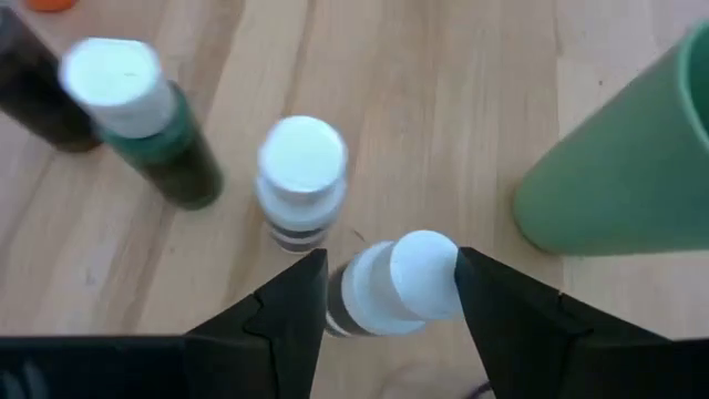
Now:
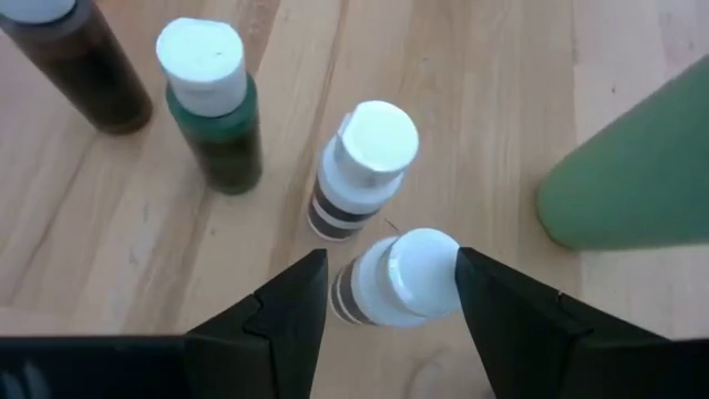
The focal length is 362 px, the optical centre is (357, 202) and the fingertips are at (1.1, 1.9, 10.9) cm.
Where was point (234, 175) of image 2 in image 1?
[187, 192]
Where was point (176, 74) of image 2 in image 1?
[88, 98]
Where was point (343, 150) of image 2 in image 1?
[263, 171]
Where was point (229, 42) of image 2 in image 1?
[141, 62]
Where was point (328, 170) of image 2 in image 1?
[261, 189]
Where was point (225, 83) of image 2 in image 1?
[141, 105]
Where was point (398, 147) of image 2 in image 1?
[321, 166]
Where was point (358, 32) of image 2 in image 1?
[325, 38]
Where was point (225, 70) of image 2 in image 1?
[138, 91]
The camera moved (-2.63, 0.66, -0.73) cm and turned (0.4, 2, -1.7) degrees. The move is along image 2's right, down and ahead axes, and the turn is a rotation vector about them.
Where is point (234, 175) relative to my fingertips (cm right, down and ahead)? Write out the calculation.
In image 1: (187, 192)
Lens distortion: small
Without the rotation = (187, 192) rotated by (-0.4, -2, 1.7) degrees = (172, 189)
Shift in x = 172 - 234 = -62 px
Pixels from centre = 172 - 357 = -185 px
Depth = (focal length × move right - pixels from centre × move ahead) / shift = (362 × (-2.63) - (-185) × (-0.73)) / (-62) = (-952.06 - 135.05) / (-62) = -1087.11 / (-62) = 17.5 cm
Right of the camera = (x - centre x) × depth / focal length = (234 - 357) × 17.5 / 362 = -5.9 cm
Down from the camera = (y - centre y) × depth / focal length = (175 - 202) × 17.5 / 362 = -1.3 cm
From the fingertips = (right, down, depth) - fingertips = (-5.9, -1.3, 17.5) - (1.1, 1.9, 10.9) = (-7.0, -3.2, 6.6) cm
Between the fingers? no
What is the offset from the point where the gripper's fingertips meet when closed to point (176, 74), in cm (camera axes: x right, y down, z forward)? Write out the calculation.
In image 1: (88, 98)
Lens distortion: small
Without the rotation = (88, 98) rotated by (-0.4, -2, 1.7) degrees = (72, 90)
Shift in x = 72 - 176 = -104 px
Pixels from centre = 72 - 357 = -285 px
Depth = (focal length × move right - pixels from centre × move ahead) / shift = (362 × (-2.63) - (-285) × (-0.73)) / (-104) = (-952.06 - 208.05) / (-104) = -1160.11 / (-104) = 11.2 cm
Right of the camera = (x - centre x) × depth / focal length = (176 - 357) × 11.2 / 362 = -5.6 cm
Down from the camera = (y - centre y) × depth / focal length = (74 - 202) × 11.2 / 362 = -4.0 cm
From the fingertips = (right, down, depth) - fingertips = (-5.6, -4.0, 11.2) - (1.1, 1.9, 10.9) = (-6.7, -5.9, 0.3) cm
Between the fingers? no
